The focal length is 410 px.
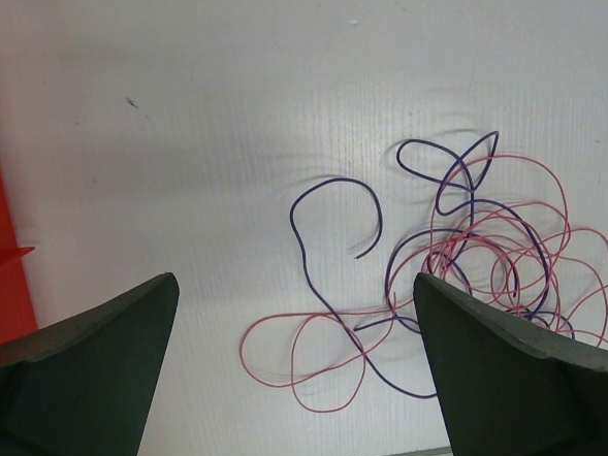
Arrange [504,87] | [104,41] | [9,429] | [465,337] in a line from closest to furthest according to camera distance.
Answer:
[9,429]
[465,337]
[104,41]
[504,87]

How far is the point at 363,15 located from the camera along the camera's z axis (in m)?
0.234

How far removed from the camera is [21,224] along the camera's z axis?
0.235m

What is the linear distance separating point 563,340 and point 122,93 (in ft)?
0.775

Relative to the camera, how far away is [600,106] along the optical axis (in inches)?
10.29

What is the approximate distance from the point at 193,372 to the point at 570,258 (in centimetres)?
27.6

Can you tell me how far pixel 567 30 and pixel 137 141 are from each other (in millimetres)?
266

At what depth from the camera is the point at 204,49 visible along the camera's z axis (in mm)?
228

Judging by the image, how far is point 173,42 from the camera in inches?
8.88

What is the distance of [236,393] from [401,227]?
0.162m

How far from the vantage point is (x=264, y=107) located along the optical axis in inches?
9.40

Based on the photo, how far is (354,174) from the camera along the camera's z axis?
25.4 centimetres

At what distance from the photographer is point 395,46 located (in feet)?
0.787

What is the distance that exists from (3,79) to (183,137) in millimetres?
100

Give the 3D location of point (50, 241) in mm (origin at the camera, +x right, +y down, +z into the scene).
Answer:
(-156, 9, 241)

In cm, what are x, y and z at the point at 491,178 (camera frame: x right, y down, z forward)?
(12.1, -3.2, 26.6)

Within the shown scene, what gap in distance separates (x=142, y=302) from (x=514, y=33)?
0.256m

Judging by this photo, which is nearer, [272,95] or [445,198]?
[272,95]

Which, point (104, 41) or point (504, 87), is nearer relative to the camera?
point (104, 41)

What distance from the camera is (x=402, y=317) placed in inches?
11.08

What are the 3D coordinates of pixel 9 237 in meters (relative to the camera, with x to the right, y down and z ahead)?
(-0.172, 0.006, 0.227)

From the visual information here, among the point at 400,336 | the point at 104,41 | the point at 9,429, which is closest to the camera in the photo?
the point at 9,429
